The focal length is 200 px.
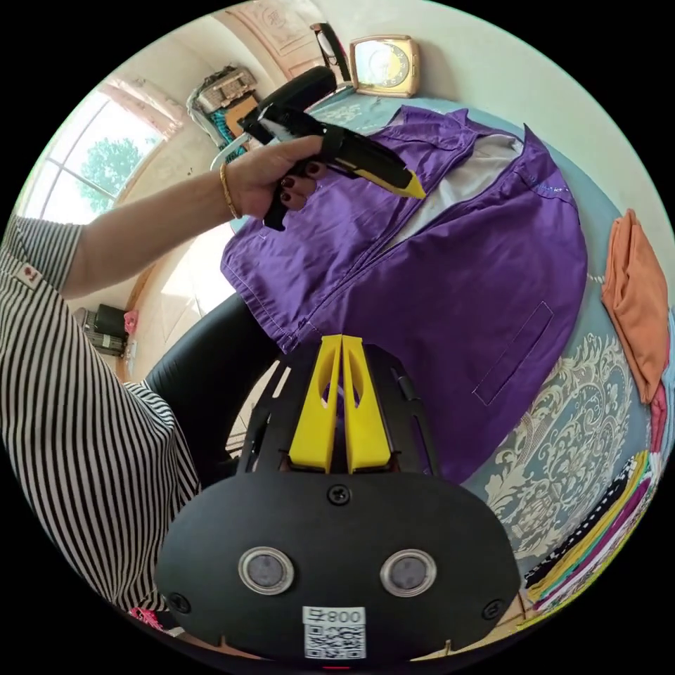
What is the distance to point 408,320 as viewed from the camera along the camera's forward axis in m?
0.268

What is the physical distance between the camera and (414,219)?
0.968 feet

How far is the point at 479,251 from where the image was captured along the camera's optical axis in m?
0.255

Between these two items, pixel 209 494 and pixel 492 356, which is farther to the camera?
pixel 492 356

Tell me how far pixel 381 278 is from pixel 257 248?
0.884 ft

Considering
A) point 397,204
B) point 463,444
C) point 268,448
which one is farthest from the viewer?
point 397,204

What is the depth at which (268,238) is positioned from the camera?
0.361m

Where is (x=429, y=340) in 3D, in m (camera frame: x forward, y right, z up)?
(0.257, 0.121, 0.005)

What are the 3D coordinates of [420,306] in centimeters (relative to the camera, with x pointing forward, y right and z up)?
(26.7, 11.3, 5.4)

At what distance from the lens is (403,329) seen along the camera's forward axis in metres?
0.267

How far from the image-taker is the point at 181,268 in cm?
159.8

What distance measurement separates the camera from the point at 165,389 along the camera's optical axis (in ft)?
0.872

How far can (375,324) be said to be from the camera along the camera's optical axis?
276 mm

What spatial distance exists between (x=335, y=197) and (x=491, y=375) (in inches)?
17.09

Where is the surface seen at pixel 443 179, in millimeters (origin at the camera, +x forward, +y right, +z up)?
(291, 211, 339)

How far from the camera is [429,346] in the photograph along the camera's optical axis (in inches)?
10.05

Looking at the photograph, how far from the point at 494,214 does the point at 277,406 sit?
440mm

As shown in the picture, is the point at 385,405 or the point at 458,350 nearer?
the point at 385,405

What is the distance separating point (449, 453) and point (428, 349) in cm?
15.1

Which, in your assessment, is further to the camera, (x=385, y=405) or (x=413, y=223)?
(x=413, y=223)

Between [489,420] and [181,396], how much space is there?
488mm

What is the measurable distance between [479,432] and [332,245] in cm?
37.0

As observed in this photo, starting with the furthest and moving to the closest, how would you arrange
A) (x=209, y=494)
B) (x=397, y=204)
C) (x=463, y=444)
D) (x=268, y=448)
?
(x=397, y=204), (x=463, y=444), (x=268, y=448), (x=209, y=494)
